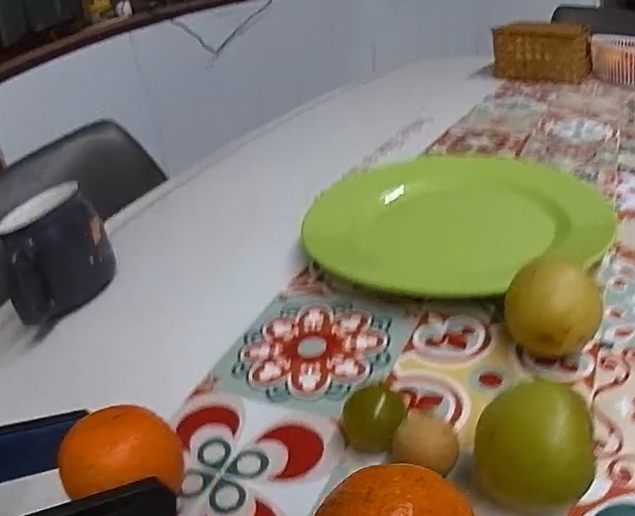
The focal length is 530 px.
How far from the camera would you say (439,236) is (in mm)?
361

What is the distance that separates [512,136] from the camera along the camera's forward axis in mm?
562

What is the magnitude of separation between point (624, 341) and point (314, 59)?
5.402ft

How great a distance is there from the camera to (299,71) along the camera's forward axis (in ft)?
5.402

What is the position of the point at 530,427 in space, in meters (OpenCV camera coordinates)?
(0.071, 0.054, 0.157)

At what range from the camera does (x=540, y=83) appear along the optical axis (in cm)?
83.1

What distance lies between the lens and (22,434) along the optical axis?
14.6 cm

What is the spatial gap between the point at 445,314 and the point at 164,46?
45.87 inches

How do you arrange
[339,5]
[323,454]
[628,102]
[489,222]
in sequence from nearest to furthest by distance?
[323,454]
[489,222]
[628,102]
[339,5]

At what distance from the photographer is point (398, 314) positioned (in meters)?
0.298

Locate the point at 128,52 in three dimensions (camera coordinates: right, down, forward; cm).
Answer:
(-44.3, -50.1, 111.4)

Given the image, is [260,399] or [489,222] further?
[489,222]

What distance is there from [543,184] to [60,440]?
375mm

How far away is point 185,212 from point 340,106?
1.238 ft

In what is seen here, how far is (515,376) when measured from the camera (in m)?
0.236

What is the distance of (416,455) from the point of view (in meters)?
0.185

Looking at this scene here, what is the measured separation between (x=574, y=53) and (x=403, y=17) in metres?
1.283

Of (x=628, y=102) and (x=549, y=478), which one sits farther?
(x=628, y=102)

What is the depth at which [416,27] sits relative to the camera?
1921 mm

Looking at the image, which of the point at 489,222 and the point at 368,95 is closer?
the point at 489,222

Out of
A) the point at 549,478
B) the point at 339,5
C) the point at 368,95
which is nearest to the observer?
the point at 549,478

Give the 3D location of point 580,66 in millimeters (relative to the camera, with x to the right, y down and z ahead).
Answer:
(436, -367, 810)

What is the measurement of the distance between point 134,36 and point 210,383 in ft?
3.610
